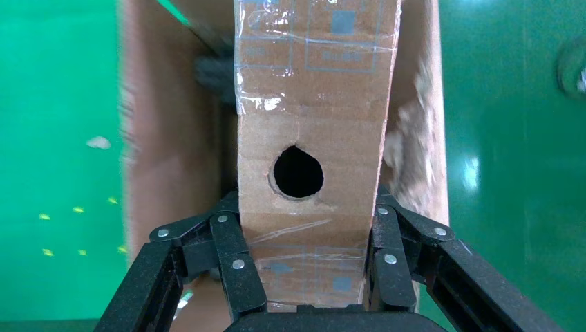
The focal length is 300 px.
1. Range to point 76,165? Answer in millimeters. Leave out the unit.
488
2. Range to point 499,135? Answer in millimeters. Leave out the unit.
469
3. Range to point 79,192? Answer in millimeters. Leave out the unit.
497
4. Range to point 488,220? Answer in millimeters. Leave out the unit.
494
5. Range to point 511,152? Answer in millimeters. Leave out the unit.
473
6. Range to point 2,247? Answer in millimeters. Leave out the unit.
516
